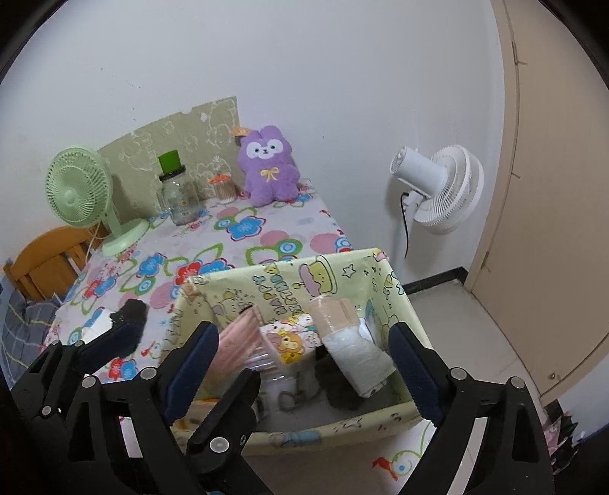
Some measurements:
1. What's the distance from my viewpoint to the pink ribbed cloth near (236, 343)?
20.2 centimetres
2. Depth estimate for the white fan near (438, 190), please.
55.7 centimetres
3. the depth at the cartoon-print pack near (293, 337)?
19.1 centimetres
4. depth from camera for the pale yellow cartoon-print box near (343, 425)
10.4 centimetres
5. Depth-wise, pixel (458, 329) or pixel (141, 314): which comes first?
pixel (141, 314)
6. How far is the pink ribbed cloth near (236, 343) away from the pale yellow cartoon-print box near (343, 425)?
12.9 centimetres
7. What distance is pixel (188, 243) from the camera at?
46.1 centimetres
